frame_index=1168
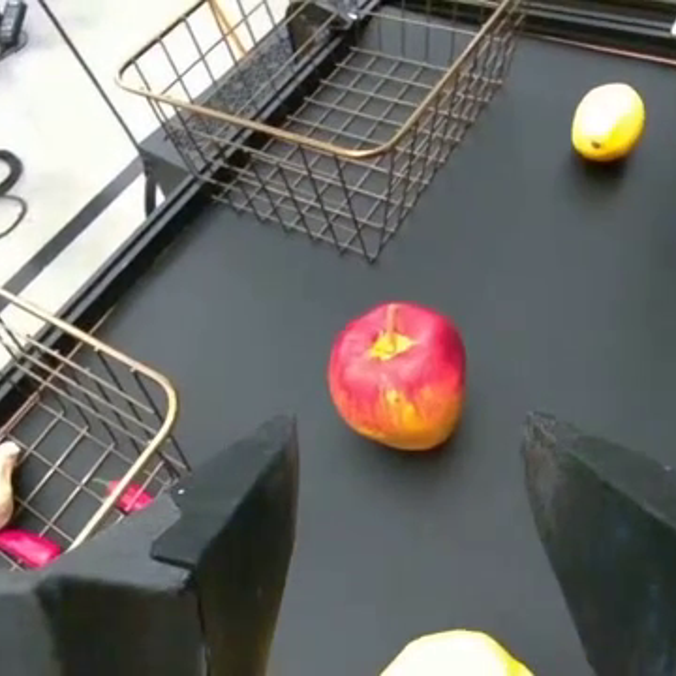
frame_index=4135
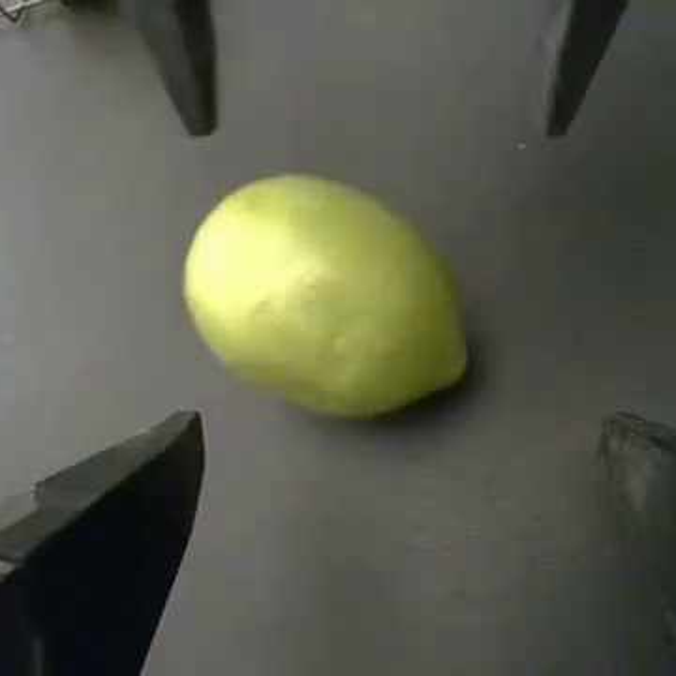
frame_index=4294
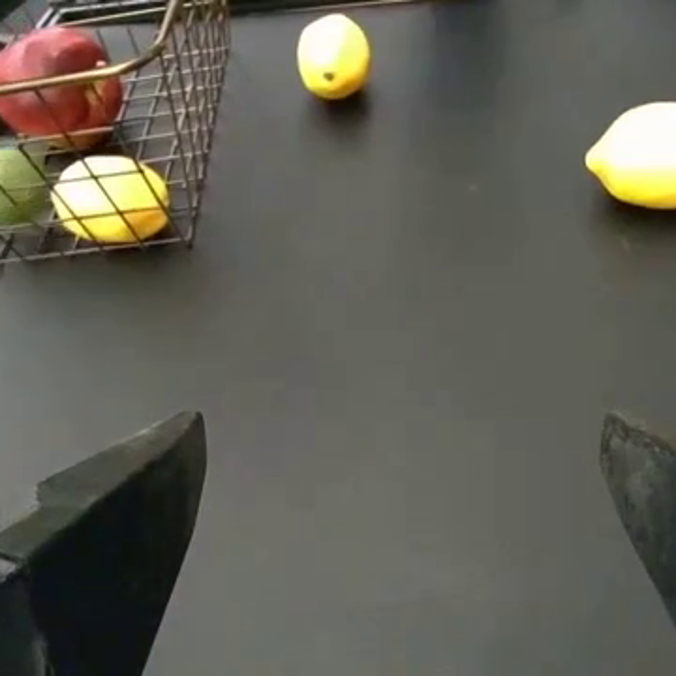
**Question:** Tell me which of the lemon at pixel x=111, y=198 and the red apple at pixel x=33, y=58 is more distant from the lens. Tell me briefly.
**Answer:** The red apple, by depth.

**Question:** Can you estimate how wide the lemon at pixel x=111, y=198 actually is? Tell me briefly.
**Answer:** Looks like 5.0 cm.

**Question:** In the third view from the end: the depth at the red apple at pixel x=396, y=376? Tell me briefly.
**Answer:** Looks like 30.6 cm.

